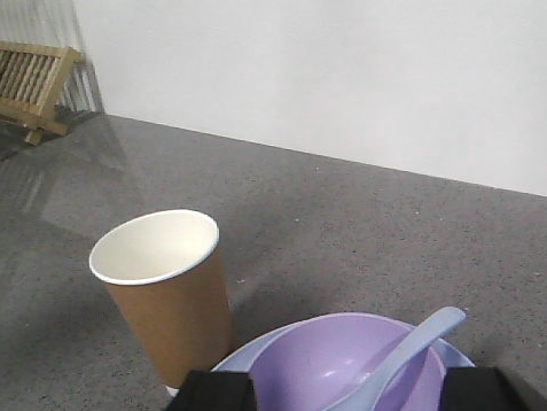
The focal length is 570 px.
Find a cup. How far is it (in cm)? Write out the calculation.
Position in the image: (157, 263)
Endpoints: (135, 218), (224, 356)
Apparent size = sqrt((224 - 135)**2 + (356 - 218)**2) = 164 px
True size ~ 12.6 cm
Distance = focal length * true size / apparent size = 570 * 12.6 / 164 = 43.8 cm
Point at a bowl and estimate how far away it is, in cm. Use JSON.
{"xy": [320, 358], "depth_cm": 42.5}
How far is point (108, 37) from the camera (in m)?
0.921
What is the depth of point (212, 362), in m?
0.443
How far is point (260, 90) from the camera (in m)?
0.802
